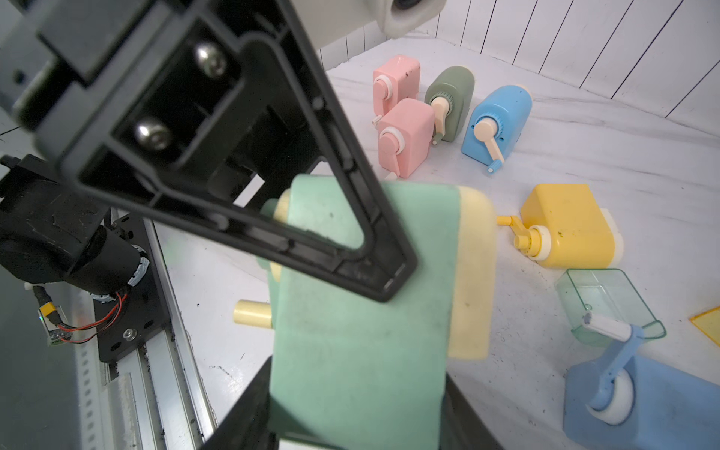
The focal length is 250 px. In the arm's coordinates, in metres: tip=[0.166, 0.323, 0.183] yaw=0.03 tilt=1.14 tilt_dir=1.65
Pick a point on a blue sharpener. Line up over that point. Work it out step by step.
Blue sharpener: at (498, 117)
Going straight down, the gripper lands at: (351, 368)
Error right in the image ≈ 0.175 m
Error up in the image ≈ 0.277 m
Image right, in the arm's axes = (cos(yaw), sin(yaw)) = (cos(0.03), sin(0.03)) = (1.000, 0.030)
Image up, in the arm's axes = (-sin(yaw), cos(yaw)) = (-0.030, 1.000)
Move = error right * image right + error up * image up = 0.175 * (1.000, 0.030) + 0.277 * (-0.030, 1.000) = (0.167, 0.282) m
Goal = tip + move = (0.166, 0.323) + (0.167, 0.282) = (0.333, 0.605) m
Distance to move = sqrt(0.167^2 + 0.282^2) = 0.328 m
Already lined up (within 0.02 m)? 0.328 >= 0.02, so no
